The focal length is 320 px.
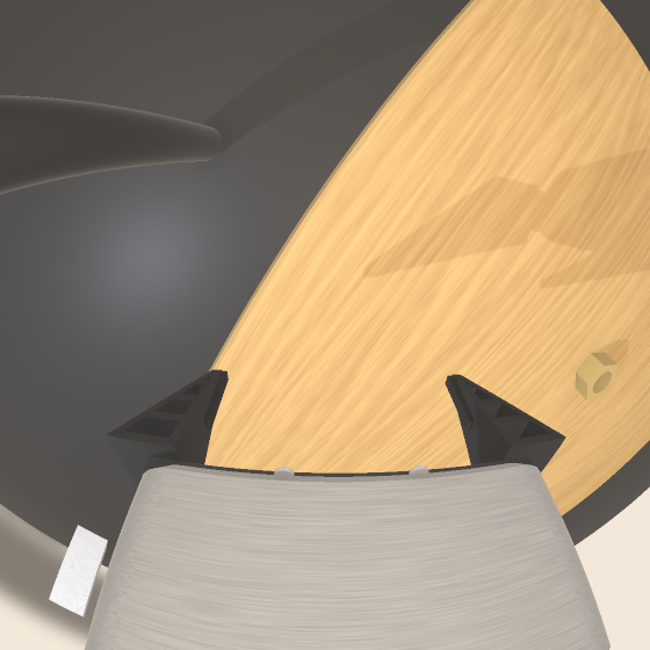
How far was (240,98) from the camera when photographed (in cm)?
62.5

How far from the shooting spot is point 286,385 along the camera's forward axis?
186 mm

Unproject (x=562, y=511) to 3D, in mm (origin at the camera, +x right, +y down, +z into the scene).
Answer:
(344, 270, 324)

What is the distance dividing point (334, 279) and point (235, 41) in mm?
801

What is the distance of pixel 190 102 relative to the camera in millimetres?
619

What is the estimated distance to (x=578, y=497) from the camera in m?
0.309

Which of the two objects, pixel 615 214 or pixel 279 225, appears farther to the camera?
pixel 279 225

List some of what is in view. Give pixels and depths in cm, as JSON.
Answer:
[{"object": "nut", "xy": [592, 372], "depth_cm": 17.6}]

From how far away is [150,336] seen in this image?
0.934 m

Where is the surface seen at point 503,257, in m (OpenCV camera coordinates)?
(0.094, -0.036, 0.150)

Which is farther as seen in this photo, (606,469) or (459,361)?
(606,469)

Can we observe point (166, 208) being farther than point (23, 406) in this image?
No

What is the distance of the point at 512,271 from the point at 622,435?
0.306 meters

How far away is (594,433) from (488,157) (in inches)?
11.57

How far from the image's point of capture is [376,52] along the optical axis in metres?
0.574

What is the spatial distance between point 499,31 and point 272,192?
71.2 cm

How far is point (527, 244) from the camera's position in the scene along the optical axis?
14.6cm

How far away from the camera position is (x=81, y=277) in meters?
0.826
